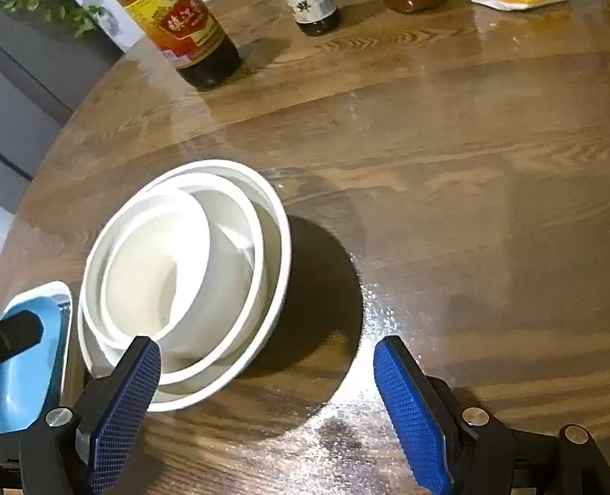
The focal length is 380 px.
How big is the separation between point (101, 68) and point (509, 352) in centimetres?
150.1

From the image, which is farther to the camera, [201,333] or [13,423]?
[13,423]

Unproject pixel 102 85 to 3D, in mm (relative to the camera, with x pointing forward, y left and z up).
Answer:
(507, 322, 264)

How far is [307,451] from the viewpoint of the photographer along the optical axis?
0.174 metres

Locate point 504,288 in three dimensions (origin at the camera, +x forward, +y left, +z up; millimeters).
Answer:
(174, -103, -21)

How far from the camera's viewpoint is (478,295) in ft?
0.584

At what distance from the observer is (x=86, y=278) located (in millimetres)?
191

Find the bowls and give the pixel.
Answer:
(186, 277)

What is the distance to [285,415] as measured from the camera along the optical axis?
187 mm

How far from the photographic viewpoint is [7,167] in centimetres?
114.8

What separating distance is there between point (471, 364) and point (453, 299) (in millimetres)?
35

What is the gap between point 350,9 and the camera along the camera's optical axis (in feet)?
1.095

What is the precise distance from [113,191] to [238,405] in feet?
0.842

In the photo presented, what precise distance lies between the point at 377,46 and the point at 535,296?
0.786 feet

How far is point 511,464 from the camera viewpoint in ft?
0.203

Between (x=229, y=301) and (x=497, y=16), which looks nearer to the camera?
(x=229, y=301)

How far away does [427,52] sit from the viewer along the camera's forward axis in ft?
0.872

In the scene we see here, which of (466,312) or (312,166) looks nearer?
(466,312)
